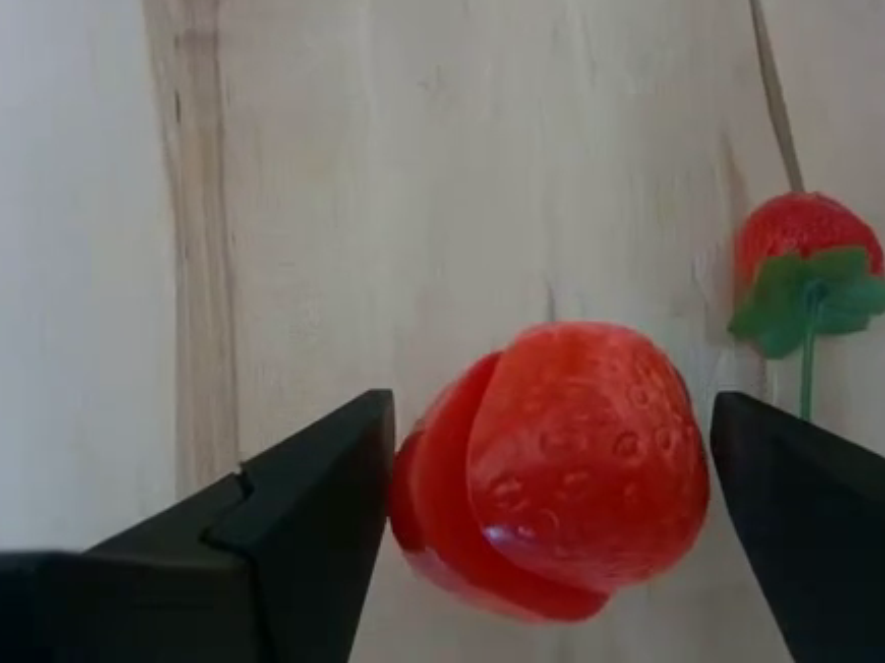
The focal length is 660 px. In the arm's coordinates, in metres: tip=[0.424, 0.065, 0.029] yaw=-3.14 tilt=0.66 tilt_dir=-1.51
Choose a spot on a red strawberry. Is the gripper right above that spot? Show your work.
Red strawberry: at (552, 468)
Where the gripper would land: (556, 418)
Gap right in the image ≈ -0.002 m
Gap up in the image ≈ -0.009 m
Image right, in the arm's axes = (cos(yaw), sin(yaw)) = (cos(-3.14), sin(-3.14)) = (-1.000, -0.002)
Image up, in the arm's axes = (-sin(yaw), cos(yaw)) = (0.002, -1.000)
Move = gap right × image right + gap up × image up = -0.002 × (-1.000, -0.002) + (-0.009) × (0.002, -1.000) = (0.002, 0.009) m
Target = tip + move = (0.424, 0.065) + (0.002, 0.009) = (0.426, 0.074) m
Length of the move = √(0.002² + 0.009²) = 0.009 m
Lined up (within 0.02 m)? 0.009 < 0.02, so yes
